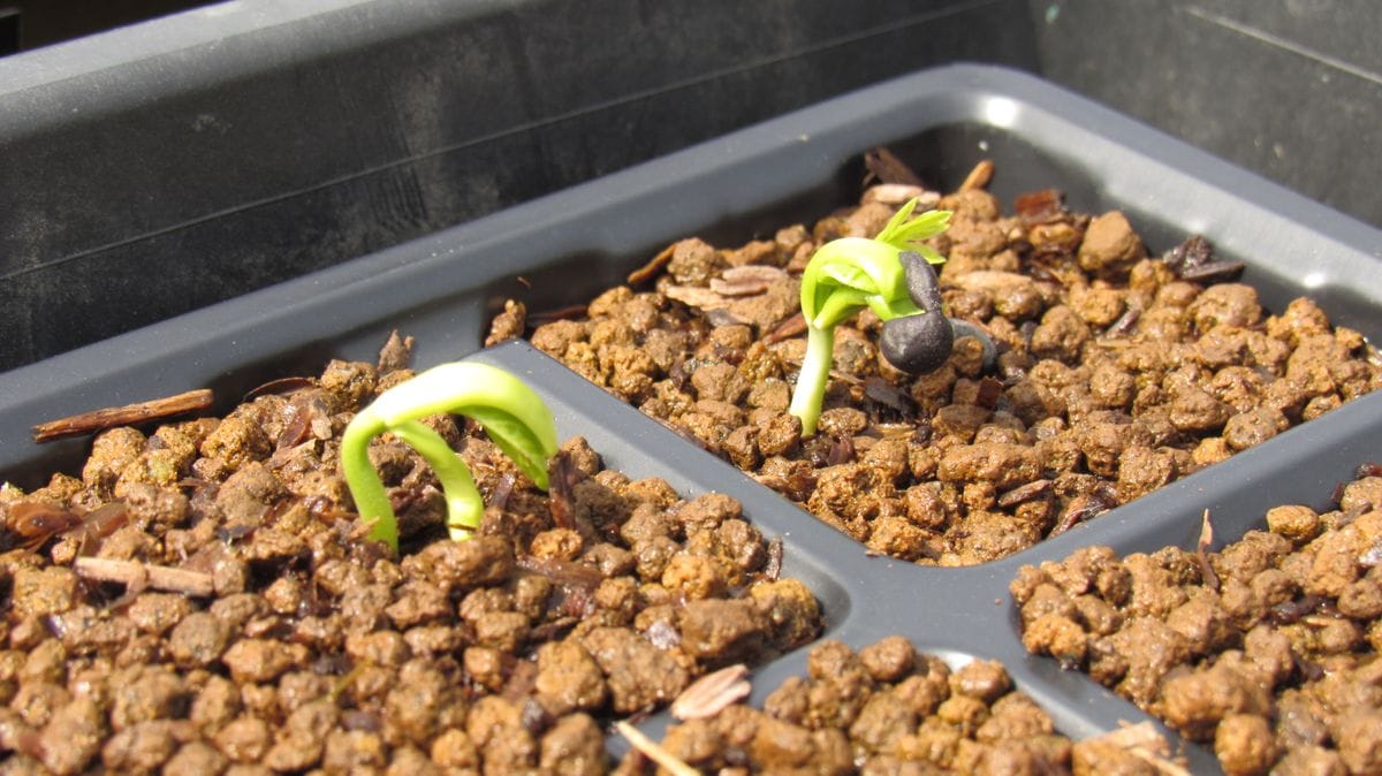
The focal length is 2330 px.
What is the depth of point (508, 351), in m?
0.17
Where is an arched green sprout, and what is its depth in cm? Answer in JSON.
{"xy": [857, 290], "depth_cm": 15.2}
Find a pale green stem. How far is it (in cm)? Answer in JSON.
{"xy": [367, 478], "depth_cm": 13.9}
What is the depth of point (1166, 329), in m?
0.17
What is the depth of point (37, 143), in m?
0.16
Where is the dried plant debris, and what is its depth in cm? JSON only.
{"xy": [124, 416], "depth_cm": 15.4}
